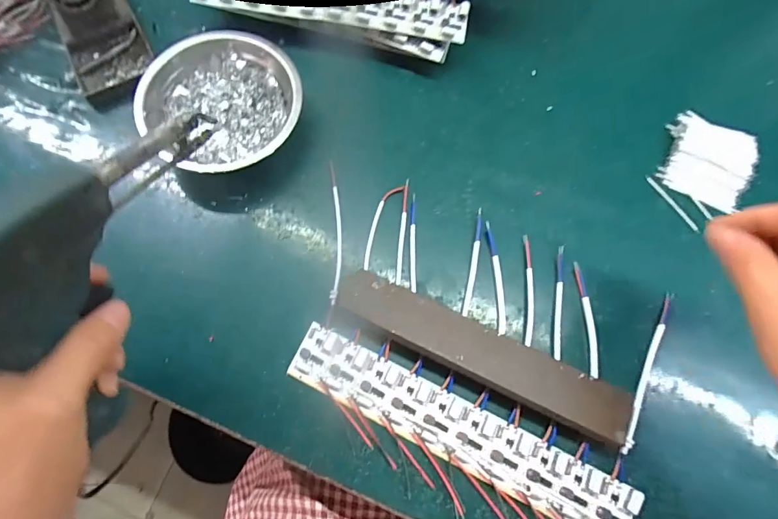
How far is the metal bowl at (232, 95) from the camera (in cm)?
34.0
